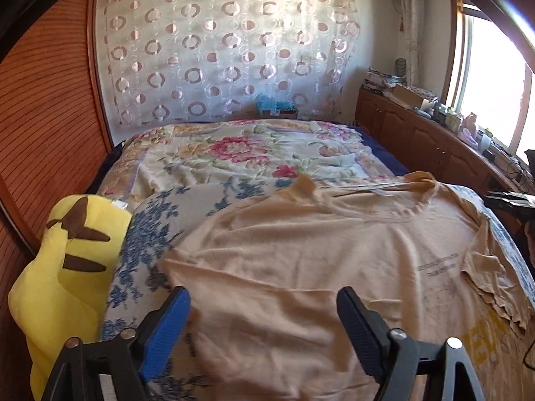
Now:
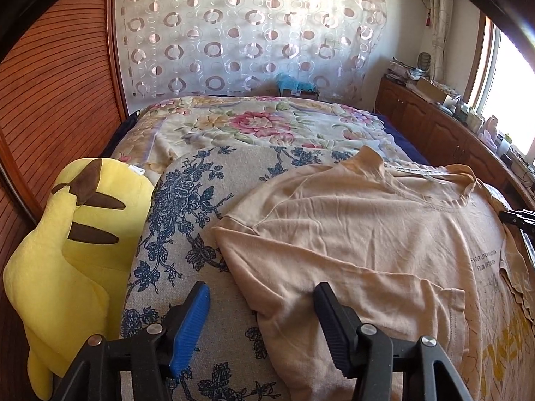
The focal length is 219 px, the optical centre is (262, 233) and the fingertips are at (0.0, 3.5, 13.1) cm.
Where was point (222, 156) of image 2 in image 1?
[179, 196]
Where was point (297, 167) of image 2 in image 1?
[239, 200]
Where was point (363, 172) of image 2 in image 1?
[296, 199]
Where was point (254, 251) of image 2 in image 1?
[191, 276]
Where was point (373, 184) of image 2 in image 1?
[309, 207]
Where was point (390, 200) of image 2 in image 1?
[324, 221]
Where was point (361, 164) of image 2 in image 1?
[296, 191]
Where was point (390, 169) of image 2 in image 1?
[330, 190]
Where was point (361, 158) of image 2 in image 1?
[297, 185]
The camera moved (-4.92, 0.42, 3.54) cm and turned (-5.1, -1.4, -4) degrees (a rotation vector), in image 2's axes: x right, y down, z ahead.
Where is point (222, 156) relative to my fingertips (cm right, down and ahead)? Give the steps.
Match in image 1: (179, 196)
Lens distortion: too large to triangulate
Depth ~ 20.7 cm
Right of the camera ~ -3.9 cm
Down from the camera ~ -7.7 cm
From the fingertips = (right, down, depth) - fingertips = (-3.9, -7.7, 20.7) - (0.0, 3.5, 13.1) = (-3.9, -11.2, 7.6) cm
Between the fingers? no
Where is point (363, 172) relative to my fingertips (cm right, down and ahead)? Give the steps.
Match in image 1: (296, 199)
Lens distortion: too large to triangulate
Depth ~ 18.2 cm
Right of the camera ~ 9.4 cm
Down from the camera ~ -5.6 cm
From the fingertips = (right, down, depth) - fingertips = (9.4, -5.6, 18.2) - (0.0, 3.5, 13.1) = (9.4, -9.1, 5.1) cm
Between the fingers? no
